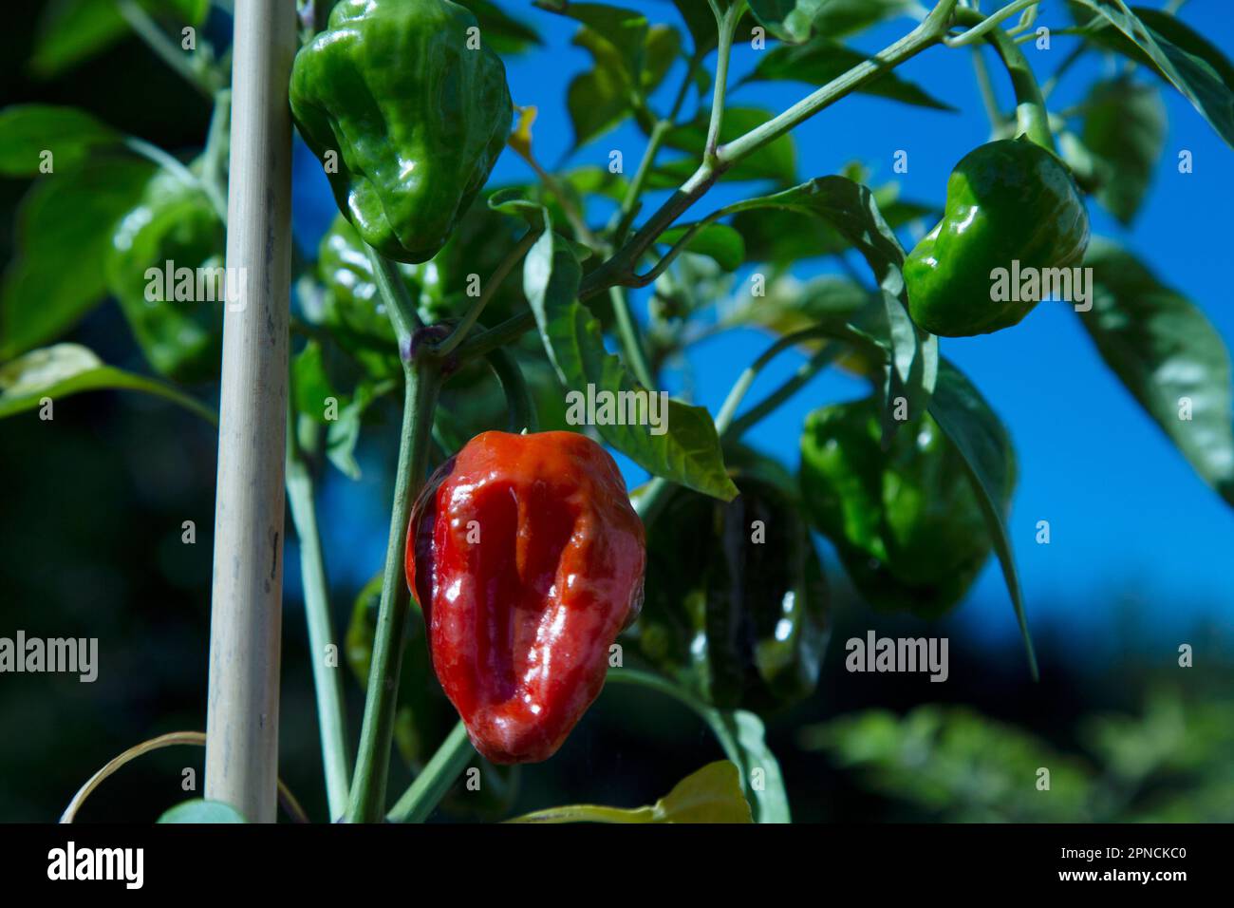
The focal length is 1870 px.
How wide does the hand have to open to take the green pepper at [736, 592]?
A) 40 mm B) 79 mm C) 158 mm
A) 40 mm
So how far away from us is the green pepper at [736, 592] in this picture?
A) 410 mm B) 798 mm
A) 410 mm
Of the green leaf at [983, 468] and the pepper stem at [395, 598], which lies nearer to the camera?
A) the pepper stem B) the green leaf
A) the pepper stem
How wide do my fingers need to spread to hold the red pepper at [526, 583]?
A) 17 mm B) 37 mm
B) 37 mm
